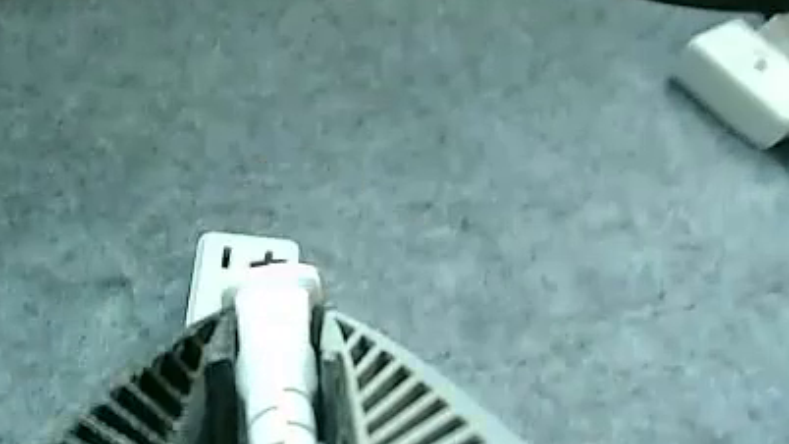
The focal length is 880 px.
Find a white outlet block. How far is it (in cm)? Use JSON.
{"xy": [226, 254], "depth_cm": 25.4}
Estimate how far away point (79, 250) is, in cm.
27.0
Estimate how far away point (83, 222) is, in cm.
27.7
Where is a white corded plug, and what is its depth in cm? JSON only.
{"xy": [273, 297], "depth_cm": 13.3}
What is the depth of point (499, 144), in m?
0.320
